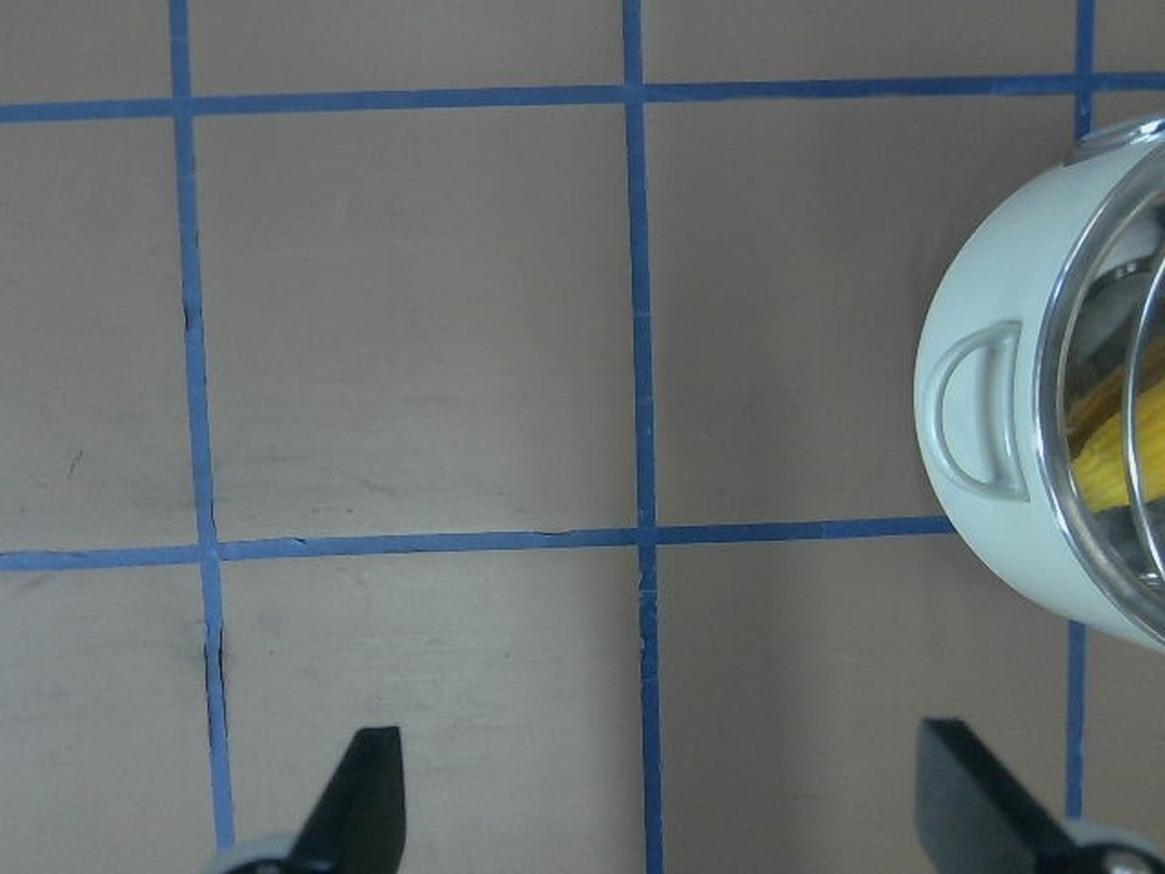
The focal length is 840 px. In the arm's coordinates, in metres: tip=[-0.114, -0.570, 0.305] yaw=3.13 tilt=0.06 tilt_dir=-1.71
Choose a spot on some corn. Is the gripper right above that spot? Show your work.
Corn: at (1098, 468)
Going straight down, the gripper lands at: (606, 517)
Offset right in the picture ~ 0.226 m
Offset up in the picture ~ 0.031 m
Picture right, in the arm's axes = (cos(yaw), sin(yaw)) = (cos(3.13), sin(3.13)) = (-1.000, 0.012)
Picture up, in the arm's axes = (-sin(yaw), cos(yaw)) = (-0.012, -1.000)
Move = offset right * picture right + offset up * picture up = 0.226 * (-1.000, 0.012) + 0.031 * (-0.012, -1.000) = (-0.226, -0.028) m
Target = tip + move = (-0.114, -0.570) + (-0.226, -0.028) = (-0.340, -0.598) m
Distance to move = sqrt((-0.226)**2 + (-0.028)**2) = 0.228 m
Lined up (within 0.02 m)? 0.228 >= 0.02, so no
